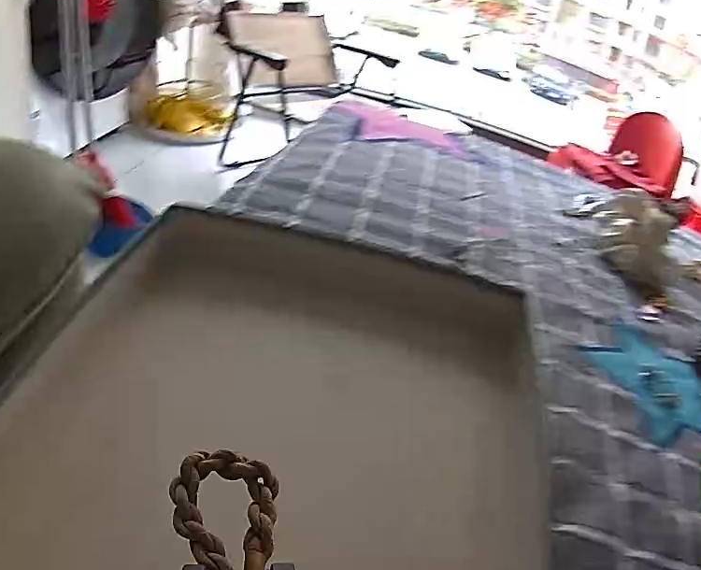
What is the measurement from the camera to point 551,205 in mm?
567

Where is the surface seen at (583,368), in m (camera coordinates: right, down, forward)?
(0.145, 0.044, 0.336)

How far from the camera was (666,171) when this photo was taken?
172.5 cm

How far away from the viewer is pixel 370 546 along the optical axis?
20.0cm

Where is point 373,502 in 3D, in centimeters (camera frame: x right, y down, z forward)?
(1.1, 8.5, 21.7)

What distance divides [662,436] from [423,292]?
0.167 m

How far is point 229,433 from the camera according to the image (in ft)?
0.755

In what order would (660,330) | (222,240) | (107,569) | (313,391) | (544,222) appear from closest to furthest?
(107,569)
(313,391)
(222,240)
(660,330)
(544,222)

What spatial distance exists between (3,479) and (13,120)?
3.631 feet

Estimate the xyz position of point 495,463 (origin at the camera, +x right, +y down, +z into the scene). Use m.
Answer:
(0.069, 0.078, 0.250)

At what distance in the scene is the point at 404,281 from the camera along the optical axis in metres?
0.323

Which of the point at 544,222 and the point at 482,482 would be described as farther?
the point at 544,222

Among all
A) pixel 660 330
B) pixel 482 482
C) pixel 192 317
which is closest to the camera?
pixel 482 482

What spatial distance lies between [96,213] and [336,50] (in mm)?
1561

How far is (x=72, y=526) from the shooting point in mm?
176

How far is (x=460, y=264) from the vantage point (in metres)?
0.402

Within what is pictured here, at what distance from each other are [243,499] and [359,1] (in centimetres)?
229.9

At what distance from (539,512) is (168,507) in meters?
0.160

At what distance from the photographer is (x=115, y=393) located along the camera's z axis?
0.767 feet

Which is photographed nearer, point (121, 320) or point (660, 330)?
point (121, 320)

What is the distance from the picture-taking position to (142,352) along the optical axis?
0.850 ft

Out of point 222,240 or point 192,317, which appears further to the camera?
point 222,240

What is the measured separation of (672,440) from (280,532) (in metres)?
0.247
